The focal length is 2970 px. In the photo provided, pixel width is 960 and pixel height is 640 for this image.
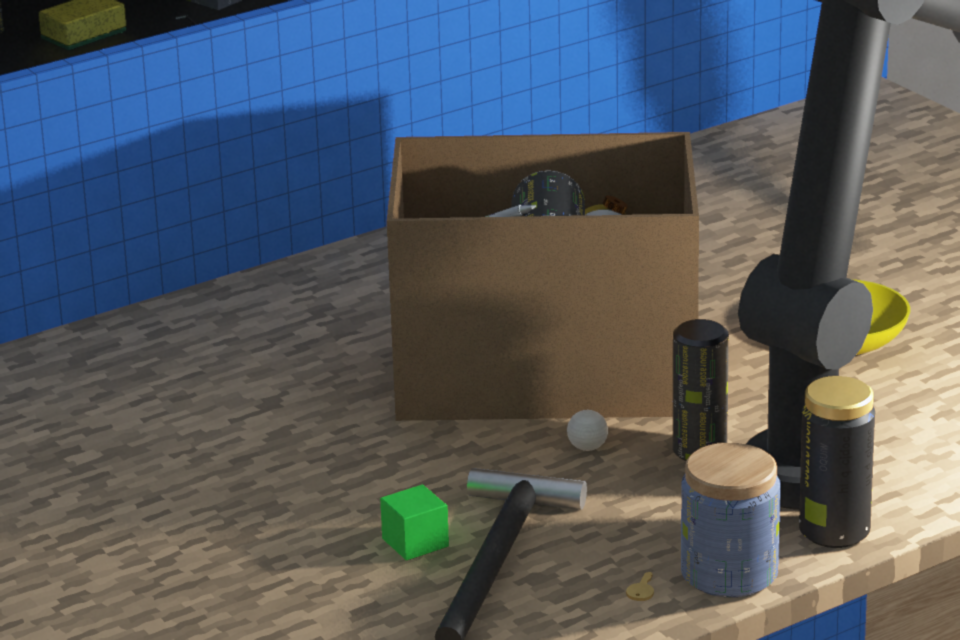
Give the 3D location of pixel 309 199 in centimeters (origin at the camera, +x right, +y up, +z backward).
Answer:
(-18.8, 13.3, -328.6)

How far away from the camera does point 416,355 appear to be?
9.601 ft

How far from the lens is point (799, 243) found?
270.3 centimetres

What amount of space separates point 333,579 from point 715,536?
13.87 inches

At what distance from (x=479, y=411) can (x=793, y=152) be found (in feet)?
2.389

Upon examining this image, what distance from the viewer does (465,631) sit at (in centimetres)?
259.3

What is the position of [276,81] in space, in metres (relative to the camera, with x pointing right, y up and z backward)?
(-0.219, 0.257, -3.202)

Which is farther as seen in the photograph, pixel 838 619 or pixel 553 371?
pixel 838 619

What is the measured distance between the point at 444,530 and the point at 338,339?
437 millimetres

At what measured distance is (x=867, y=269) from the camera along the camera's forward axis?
323.2 cm

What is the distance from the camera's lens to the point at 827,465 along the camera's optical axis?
268.2 centimetres

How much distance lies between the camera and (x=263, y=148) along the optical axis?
10.582 feet

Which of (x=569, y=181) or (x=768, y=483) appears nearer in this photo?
(x=768, y=483)

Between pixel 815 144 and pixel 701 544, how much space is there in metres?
0.374

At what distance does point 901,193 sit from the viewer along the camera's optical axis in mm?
3402

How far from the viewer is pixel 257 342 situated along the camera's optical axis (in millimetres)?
3118

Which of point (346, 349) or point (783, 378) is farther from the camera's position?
point (346, 349)
